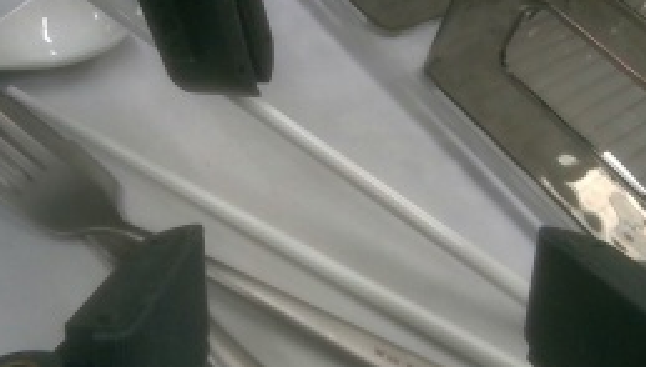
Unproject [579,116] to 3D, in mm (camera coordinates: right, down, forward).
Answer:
(93, -24, 199)

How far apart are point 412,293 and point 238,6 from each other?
10.7 cm

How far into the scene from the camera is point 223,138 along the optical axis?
0.685ft

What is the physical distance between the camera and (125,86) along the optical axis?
215 mm

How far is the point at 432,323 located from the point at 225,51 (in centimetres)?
10.8

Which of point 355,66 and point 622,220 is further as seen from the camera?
point 355,66

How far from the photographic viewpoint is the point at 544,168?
0.22 m

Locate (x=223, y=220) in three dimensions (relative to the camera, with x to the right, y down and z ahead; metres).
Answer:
(-0.034, 0.013, 0.187)

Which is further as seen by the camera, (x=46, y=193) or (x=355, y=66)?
(x=355, y=66)

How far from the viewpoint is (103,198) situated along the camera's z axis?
177 mm

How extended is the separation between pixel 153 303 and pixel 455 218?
0.508ft

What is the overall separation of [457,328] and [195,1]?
128 millimetres

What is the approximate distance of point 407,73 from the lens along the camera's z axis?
0.26m

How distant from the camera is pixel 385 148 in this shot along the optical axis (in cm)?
22.4

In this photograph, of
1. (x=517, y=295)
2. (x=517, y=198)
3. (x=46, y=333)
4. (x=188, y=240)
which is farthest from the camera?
(x=517, y=198)

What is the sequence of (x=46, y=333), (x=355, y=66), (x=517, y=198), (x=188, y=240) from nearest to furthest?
(x=188, y=240), (x=46, y=333), (x=517, y=198), (x=355, y=66)

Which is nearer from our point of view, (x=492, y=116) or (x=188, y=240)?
(x=188, y=240)

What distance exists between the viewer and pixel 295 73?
9.41 inches

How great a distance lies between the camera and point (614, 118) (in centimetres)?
18.9

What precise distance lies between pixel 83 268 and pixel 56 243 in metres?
0.01

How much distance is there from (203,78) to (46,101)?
0.290 ft

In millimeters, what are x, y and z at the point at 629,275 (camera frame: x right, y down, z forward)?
(47, 14, 82)

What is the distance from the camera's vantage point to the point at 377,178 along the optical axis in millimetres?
213
